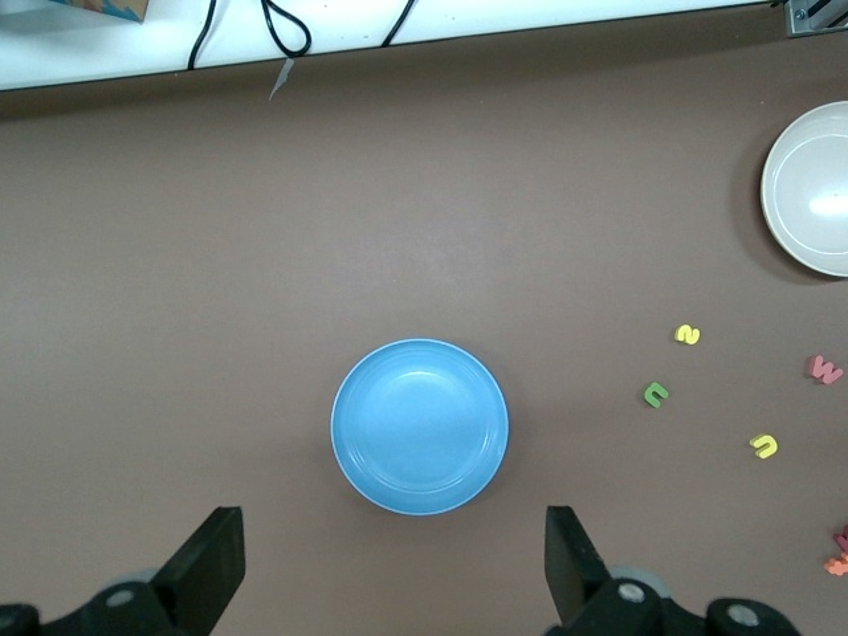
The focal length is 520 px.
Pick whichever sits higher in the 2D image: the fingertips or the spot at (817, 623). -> the fingertips
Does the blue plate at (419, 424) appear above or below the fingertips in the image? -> above
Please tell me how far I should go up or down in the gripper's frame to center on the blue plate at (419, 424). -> down: 90mm
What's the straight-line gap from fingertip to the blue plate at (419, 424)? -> ~428mm
